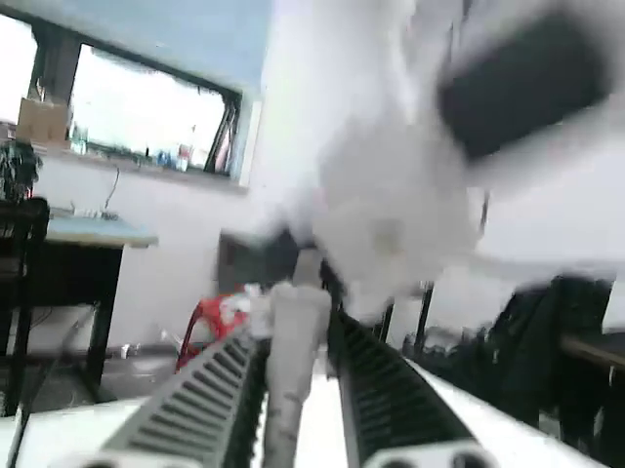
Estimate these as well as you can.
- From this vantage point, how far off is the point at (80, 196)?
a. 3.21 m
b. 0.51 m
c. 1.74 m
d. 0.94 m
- c
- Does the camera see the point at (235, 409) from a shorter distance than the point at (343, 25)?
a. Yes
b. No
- a
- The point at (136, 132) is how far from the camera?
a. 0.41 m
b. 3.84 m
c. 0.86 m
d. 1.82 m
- d
